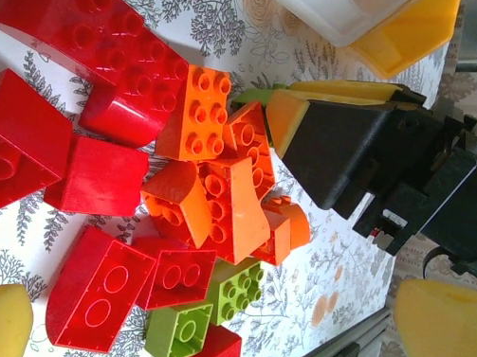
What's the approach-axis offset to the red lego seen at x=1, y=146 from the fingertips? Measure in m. around 0.040 metres
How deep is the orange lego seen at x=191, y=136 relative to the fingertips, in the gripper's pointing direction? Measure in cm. around 10.6 centimetres
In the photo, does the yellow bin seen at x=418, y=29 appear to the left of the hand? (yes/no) no
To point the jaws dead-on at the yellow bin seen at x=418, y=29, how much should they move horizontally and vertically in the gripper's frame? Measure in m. right: 0.194 metres, then up: 0.035 metres
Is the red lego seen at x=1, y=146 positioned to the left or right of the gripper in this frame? left
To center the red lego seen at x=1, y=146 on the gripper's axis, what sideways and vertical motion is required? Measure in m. left: 0.068 metres, then up: 0.025 metres
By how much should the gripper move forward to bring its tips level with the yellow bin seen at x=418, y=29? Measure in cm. around 29.1 centimetres
